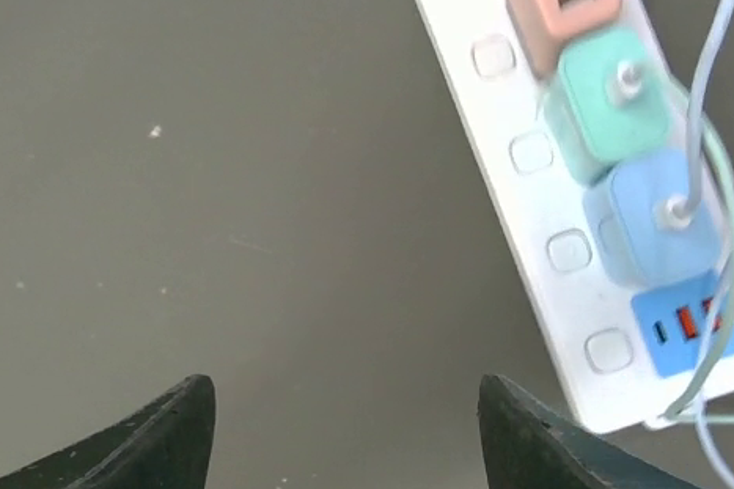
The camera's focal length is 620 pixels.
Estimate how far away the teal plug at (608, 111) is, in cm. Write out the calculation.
Physical size ≈ 4.3 cm
Opposite edges: (573, 41), (632, 158)
Size in pixels = √((632 - 573)² + (158 - 41)²) = 131 px
Depth = focal length · physical size / size in pixels = 620 · 4.3 / 131 = 20.4 cm
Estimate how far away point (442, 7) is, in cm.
25.2
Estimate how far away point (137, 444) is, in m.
0.10
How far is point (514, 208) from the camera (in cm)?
25.0
